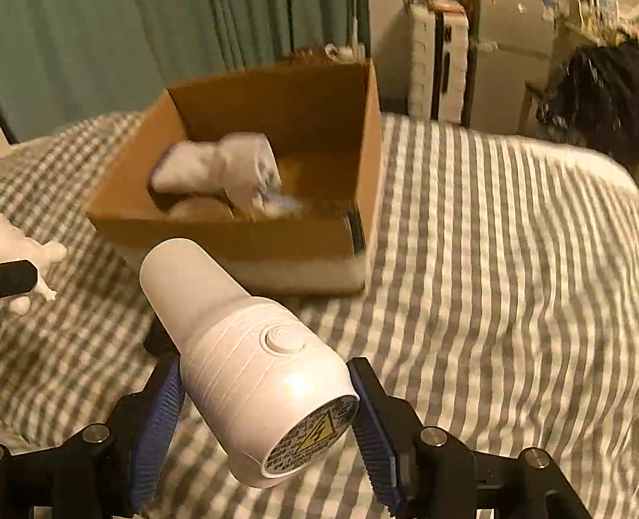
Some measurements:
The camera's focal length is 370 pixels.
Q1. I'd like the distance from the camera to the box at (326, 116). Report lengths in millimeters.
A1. Its depth is about 307mm.

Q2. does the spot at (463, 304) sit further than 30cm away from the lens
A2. No.

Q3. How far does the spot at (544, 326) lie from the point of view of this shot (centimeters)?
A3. Close to 22.8cm.

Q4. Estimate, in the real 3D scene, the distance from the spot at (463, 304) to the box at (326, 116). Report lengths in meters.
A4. About 0.190m.

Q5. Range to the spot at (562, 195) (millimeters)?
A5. Estimated at 315mm.

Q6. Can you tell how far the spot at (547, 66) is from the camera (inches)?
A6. 46.5in or so.

